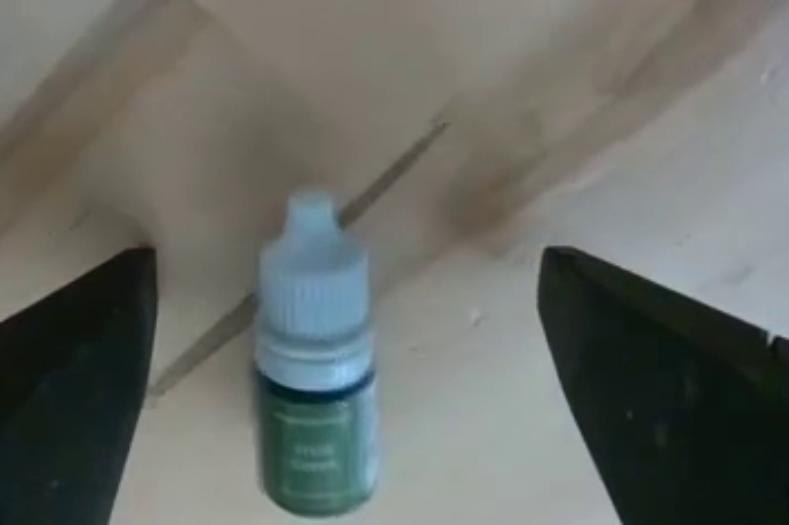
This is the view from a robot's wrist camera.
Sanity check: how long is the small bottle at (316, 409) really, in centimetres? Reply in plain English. The length of the small bottle at (316, 409) is about 4.8 cm.
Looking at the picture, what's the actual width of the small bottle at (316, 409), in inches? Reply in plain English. The breadth of the small bottle at (316, 409) is about 0.7 in.
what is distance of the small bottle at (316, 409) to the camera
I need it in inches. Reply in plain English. The small bottle at (316, 409) has a depth from the camera of 4.1 in.
